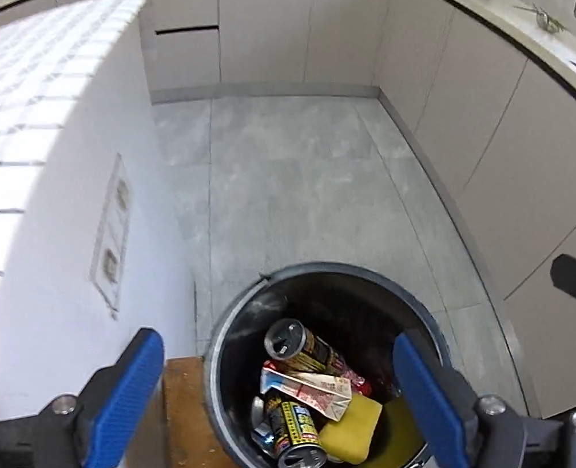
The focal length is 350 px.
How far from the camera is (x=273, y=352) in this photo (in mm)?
397

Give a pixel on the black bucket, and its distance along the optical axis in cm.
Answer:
(227,365), 32.4 cm

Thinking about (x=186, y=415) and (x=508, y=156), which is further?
(x=508, y=156)

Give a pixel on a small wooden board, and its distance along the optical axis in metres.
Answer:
(193,446), 0.440 metres

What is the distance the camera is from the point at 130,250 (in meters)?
0.434

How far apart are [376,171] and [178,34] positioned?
1126 mm

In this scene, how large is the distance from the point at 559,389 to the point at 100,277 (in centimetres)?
116.6

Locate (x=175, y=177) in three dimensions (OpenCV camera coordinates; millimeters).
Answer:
(-458, -233, 1365)

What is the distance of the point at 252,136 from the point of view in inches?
61.37

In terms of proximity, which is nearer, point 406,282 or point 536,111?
point 536,111

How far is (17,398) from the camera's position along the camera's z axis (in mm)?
119

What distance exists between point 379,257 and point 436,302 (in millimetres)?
260

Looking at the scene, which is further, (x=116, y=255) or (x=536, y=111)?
(x=536, y=111)

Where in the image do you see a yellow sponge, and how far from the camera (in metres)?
[350,428], 0.372 metres

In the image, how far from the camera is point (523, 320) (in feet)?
3.036

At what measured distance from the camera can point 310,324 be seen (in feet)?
1.458

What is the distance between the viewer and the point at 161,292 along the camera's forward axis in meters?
0.597

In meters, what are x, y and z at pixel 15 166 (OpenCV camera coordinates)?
(-0.163, -0.042, 0.161)

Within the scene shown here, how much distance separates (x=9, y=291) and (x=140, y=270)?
1.184 ft

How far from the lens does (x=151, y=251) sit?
56.0 cm
